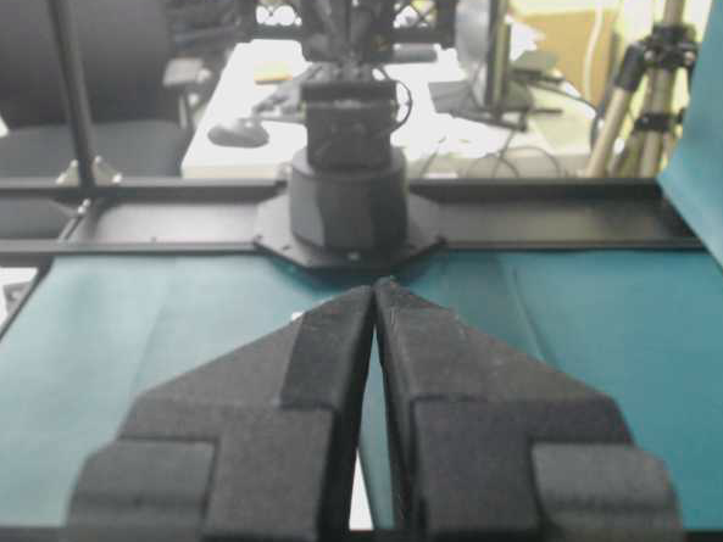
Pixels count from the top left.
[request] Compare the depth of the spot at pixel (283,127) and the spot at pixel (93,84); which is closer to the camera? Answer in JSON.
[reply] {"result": "spot at pixel (283,127)"}
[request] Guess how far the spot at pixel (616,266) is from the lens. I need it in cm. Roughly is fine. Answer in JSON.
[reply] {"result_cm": 81}
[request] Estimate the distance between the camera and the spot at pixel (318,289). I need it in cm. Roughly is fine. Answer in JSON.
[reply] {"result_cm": 75}
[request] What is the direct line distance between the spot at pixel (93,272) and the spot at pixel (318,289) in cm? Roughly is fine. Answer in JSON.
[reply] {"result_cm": 22}
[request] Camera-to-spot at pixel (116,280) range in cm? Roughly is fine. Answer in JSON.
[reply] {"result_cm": 76}
